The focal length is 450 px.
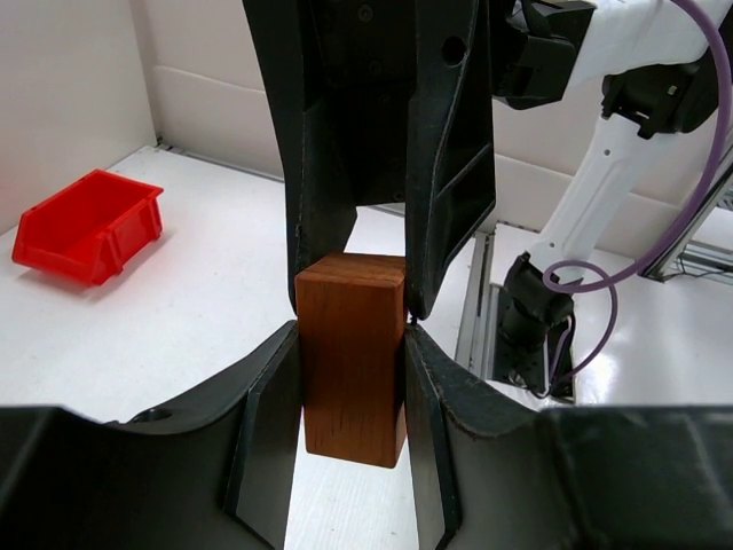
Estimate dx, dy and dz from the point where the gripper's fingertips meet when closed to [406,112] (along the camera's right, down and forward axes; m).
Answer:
(0.020, -0.080, 0.021)

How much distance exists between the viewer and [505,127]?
2.533ft

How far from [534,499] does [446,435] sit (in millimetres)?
22

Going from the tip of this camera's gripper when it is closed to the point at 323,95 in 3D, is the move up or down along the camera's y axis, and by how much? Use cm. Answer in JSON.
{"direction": "up", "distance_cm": 8.3}

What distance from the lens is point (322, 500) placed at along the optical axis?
45.7 cm

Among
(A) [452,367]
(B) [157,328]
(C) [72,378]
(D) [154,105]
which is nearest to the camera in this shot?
(A) [452,367]

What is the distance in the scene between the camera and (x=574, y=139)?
0.753m

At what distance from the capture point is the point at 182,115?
3.028 feet

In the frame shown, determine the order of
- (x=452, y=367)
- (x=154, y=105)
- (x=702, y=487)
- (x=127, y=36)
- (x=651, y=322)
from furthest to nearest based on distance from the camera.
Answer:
(x=154, y=105), (x=127, y=36), (x=651, y=322), (x=452, y=367), (x=702, y=487)

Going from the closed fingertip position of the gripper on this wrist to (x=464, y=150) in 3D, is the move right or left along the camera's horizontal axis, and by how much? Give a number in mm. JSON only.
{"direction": "right", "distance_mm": 38}

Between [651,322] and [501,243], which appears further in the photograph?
[501,243]

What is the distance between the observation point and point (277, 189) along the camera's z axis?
2.846 feet

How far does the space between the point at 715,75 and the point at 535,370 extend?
38.8 centimetres

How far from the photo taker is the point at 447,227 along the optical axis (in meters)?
0.154

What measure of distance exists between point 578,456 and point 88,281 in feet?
2.258

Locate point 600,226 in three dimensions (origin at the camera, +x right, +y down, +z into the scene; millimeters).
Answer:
(260, -62, 502)

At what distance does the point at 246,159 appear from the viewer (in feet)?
3.108

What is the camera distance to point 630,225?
0.817 meters

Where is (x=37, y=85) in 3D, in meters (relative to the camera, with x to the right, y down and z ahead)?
(-0.491, -0.289, 0.655)

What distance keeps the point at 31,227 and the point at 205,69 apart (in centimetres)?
43.6

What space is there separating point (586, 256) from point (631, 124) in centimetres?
15.7

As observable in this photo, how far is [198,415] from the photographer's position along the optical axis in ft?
0.241

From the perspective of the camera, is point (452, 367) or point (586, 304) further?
point (586, 304)

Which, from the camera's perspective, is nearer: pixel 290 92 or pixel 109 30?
pixel 290 92

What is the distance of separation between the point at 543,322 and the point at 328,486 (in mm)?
339

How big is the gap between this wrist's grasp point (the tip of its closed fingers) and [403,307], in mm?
27

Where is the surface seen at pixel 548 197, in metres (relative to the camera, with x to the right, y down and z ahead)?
(0.331, -0.155, 0.829)
